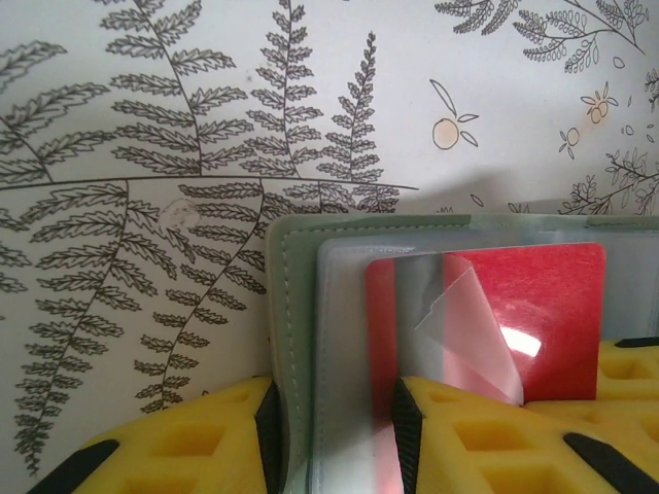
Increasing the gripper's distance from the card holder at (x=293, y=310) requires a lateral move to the right.
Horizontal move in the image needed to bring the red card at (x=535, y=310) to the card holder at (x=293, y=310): left.
